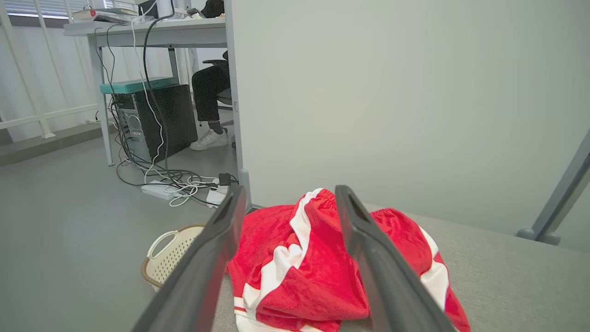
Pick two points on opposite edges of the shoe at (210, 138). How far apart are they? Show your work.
Real size ≈ 26.4 cm
Edges: (192, 142), (226, 135)
Apparent size = √((226 − 192)² + (142 − 135)²) = 35 px
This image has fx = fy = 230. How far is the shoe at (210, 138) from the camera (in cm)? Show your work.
Depth = focal length × real size / apparent size = 230 × 26.4 / 35 = 173.5 cm
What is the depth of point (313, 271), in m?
0.263
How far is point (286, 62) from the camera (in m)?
0.652
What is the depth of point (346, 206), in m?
0.089
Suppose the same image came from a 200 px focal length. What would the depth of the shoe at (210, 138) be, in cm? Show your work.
Depth = focal length × real size / apparent size = 200 × 26.4 / 35 = 150.9 cm
